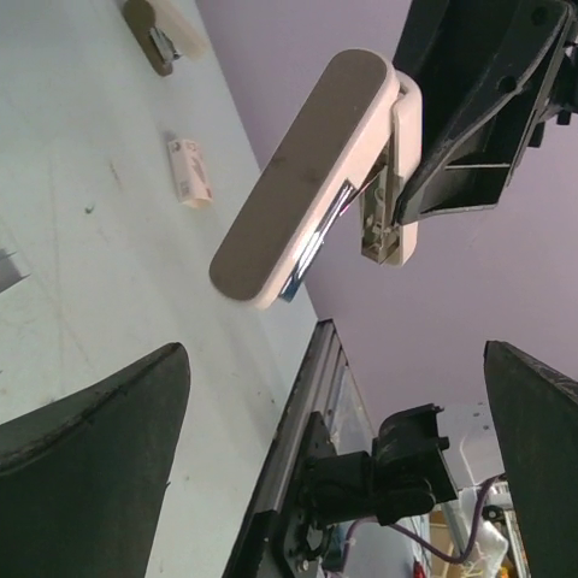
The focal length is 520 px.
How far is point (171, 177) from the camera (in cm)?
43.3
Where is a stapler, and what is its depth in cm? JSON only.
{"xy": [343, 161], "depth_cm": 17.7}
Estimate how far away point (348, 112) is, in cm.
17.9
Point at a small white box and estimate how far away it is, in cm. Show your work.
Position in the image: (194, 193)
Opposite edges: (181, 139), (198, 208)
Size in the image = sqrt((198 - 181)**2 + (208 - 139)**2) = 71 px
Physical size ~ 5.9 cm
Depth = focal length * physical size / size in the image = 520 * 5.9 / 71 = 43.2 cm
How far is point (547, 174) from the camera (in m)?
0.68
